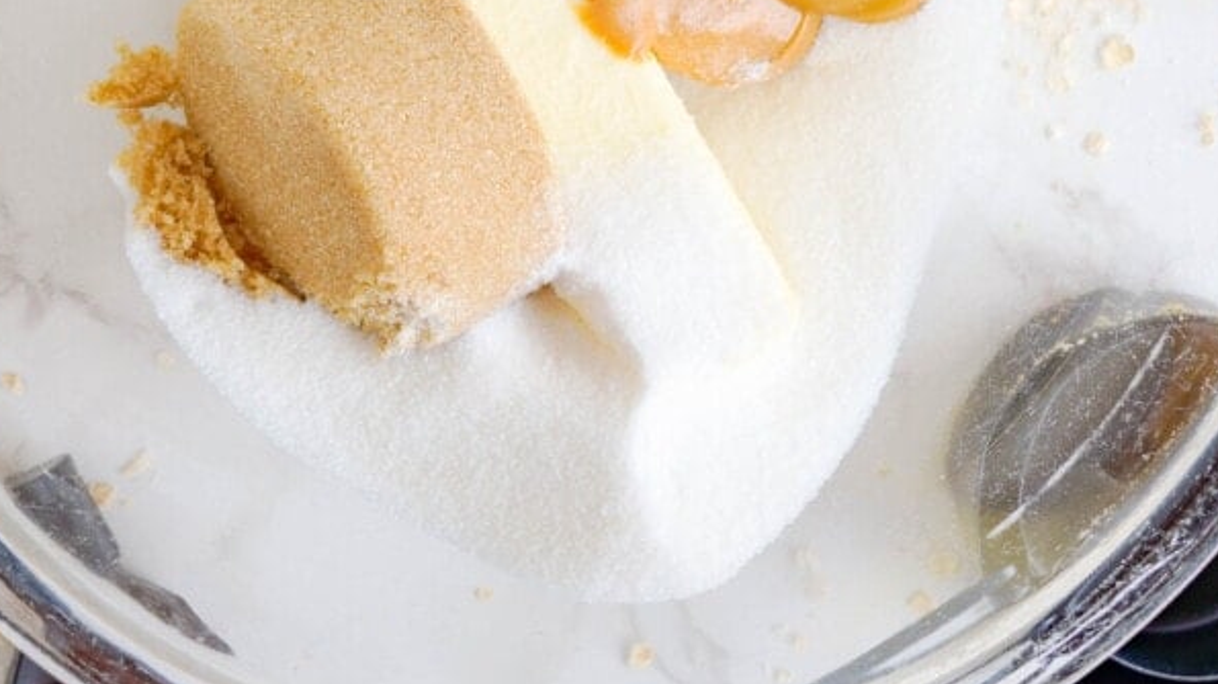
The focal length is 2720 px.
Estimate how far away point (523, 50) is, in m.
0.444
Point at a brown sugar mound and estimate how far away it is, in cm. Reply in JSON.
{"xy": [367, 136], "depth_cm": 43.5}
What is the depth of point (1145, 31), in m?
0.468
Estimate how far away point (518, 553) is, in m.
0.446
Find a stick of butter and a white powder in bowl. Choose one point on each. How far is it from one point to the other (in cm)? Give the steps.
Stick of butter: pixel (572, 80), depth ≈ 44.3 cm
White powder in bowl: pixel (574, 404), depth ≈ 44.6 cm
Difference in the image plane ≈ 5.3 cm
Depth difference = 44.6 - 44.3 = 0.3 cm
Distance = √(difference in the image plane² + depth difference²) = √(5.3² + 0.3²) = 5.3 cm
